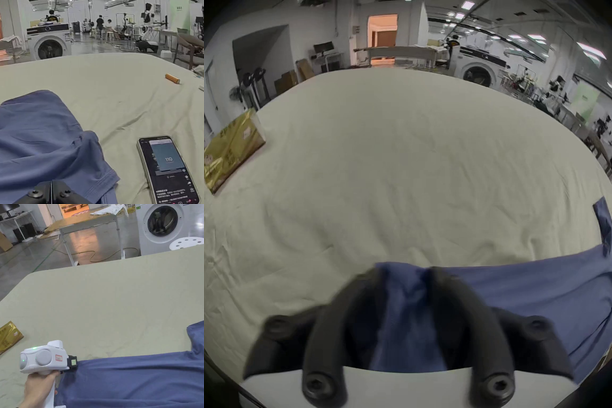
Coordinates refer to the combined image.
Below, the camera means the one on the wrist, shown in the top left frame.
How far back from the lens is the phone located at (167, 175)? 230 mm
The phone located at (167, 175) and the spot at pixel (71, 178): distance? 150 mm
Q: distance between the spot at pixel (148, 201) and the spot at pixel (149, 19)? 5298 mm
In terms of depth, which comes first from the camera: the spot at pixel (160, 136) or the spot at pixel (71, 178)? The spot at pixel (71, 178)
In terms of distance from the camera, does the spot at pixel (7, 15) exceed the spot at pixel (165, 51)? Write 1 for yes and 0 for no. 1
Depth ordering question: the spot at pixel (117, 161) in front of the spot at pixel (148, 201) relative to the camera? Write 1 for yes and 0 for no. 0
